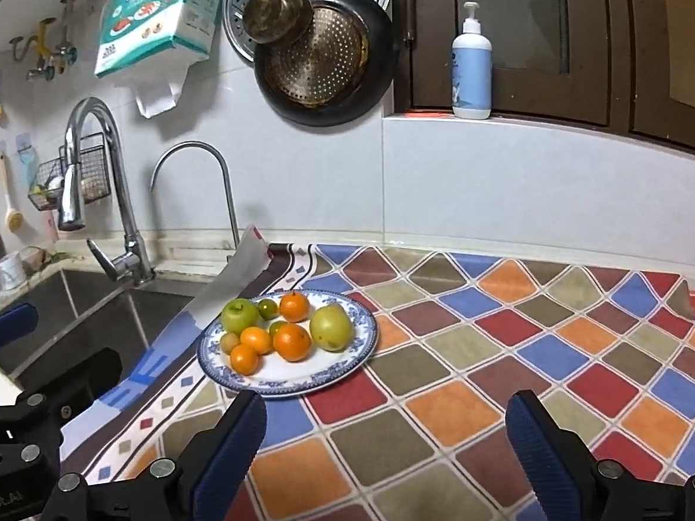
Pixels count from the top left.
**Question:** Coming at the green apple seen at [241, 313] from the side opposite the tap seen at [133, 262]: is that the left or right in the camera image?
**Answer:** right

**Question:** Suppose the tap and the orange seen at [293, 342] traded spots. Would the tap then be farther from the camera than the orange seen at [293, 342]?
**Answer:** no

**Question:** With pixel x growing to the right, is the x of the green apple minus the x of the tap negative or positive?
**Answer:** positive

